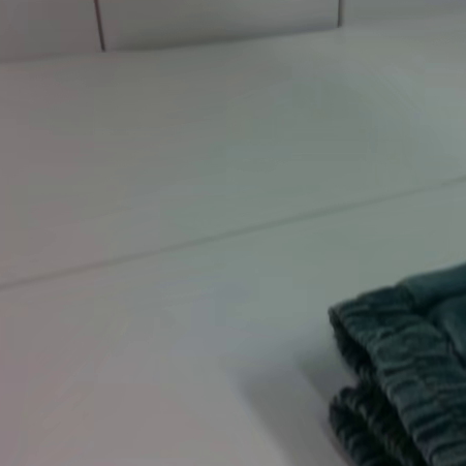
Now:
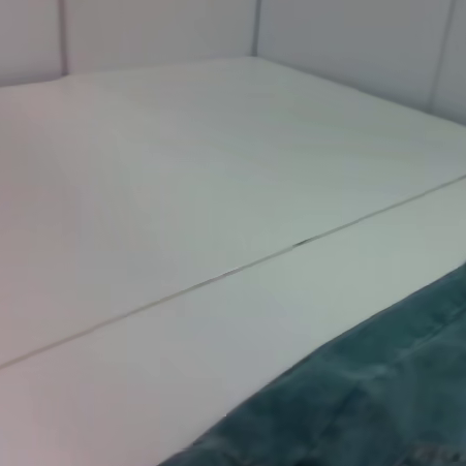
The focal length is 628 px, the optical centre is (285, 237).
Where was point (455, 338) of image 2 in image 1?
out of view
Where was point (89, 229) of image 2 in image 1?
[374, 131]
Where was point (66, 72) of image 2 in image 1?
[341, 23]
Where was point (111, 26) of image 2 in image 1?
out of view
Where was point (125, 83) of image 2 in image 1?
[394, 31]
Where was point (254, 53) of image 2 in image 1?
out of view
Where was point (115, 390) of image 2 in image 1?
[411, 235]
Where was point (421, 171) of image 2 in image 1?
out of view
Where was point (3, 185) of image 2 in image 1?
[300, 100]
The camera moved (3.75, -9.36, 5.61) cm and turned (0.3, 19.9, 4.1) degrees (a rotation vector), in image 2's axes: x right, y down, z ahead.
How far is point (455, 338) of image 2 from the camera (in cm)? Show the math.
Match in image 1: out of view, so can't triangulate
Estimated depth ≈ 46.6 cm
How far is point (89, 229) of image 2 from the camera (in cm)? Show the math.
Match in image 1: (374, 131)
Lens distortion: small
With the camera's turn undone = (374, 131) rotated by (-0.3, -19.9, -4.1) degrees = (146, 135)
Parallax in y = 135 - 229 = -94 px
Pixels from centre = 135 - 237 = -102 px
Depth = (focal length × move down - pixels from centre × move ahead) / parallax = (628 × (-9.36) - (-102) × 5.61) / (-94) = (-5878.08 - (-572.22)) / (-94) = -5305.86 / (-94) = 56.4 cm
